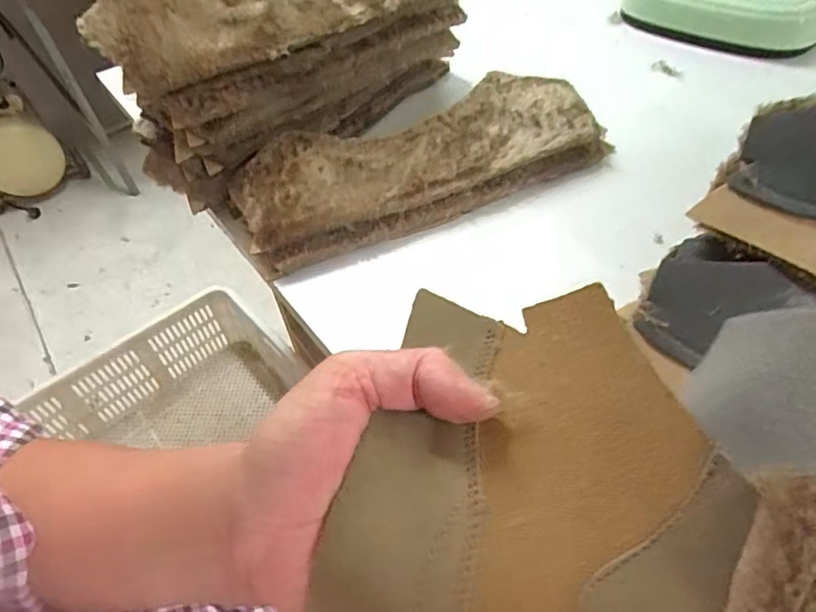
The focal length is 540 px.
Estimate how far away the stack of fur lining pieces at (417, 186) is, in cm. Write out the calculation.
Edges: (240, 219), (587, 108)
Real size ~ 34.6 cm
Size in the image = sqrt((587 - 240)**2 + (219 - 108)**2) = 364 px
Depth = focal length * real size / size in the image = 540 * 34.6 / 364 = 51.3 cm
